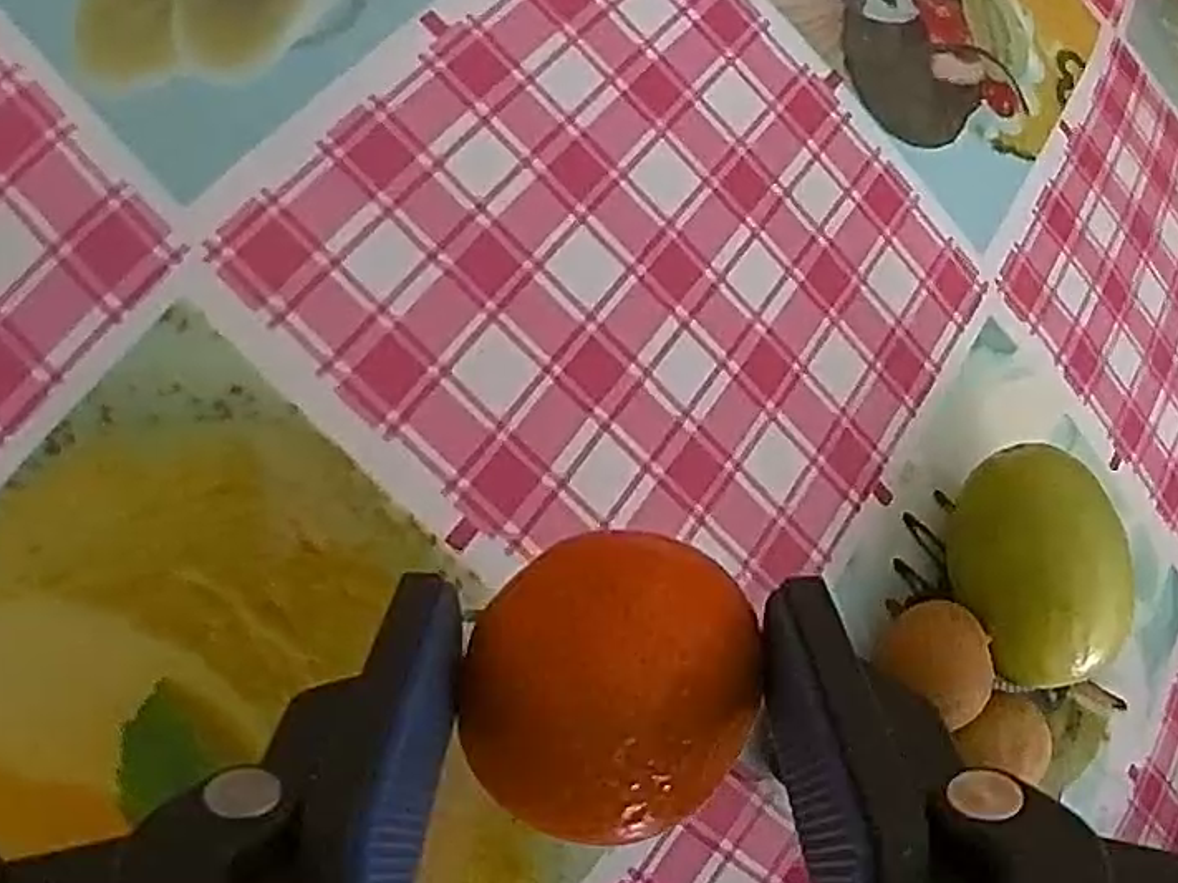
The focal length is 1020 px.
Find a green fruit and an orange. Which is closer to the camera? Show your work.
Green fruit: at (1037, 540), depth ≈ 18.1 cm
Orange: at (613, 675), depth ≈ 10.3 cm
Comparison: 10.3 < 18.1
Answer: orange
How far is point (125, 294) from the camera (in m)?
0.143
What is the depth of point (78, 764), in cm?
12.5
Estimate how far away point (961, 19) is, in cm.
24.5
